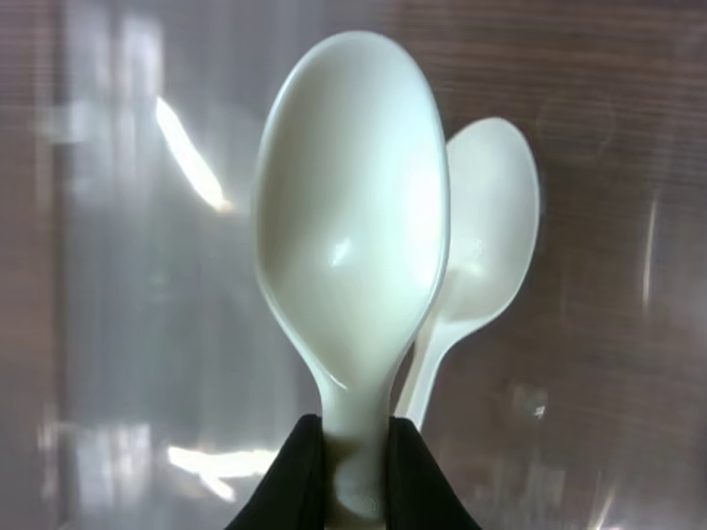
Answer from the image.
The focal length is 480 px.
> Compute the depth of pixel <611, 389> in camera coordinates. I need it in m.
Roughly 0.144 meters from the viewpoint.
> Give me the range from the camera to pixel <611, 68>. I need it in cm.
13.4 centimeters from the camera.
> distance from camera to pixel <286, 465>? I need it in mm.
71 millimeters.
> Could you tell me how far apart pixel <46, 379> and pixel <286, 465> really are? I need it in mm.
roughly 184 millimeters
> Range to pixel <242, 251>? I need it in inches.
Approximately 6.8 inches.
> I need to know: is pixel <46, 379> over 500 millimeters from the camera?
No.
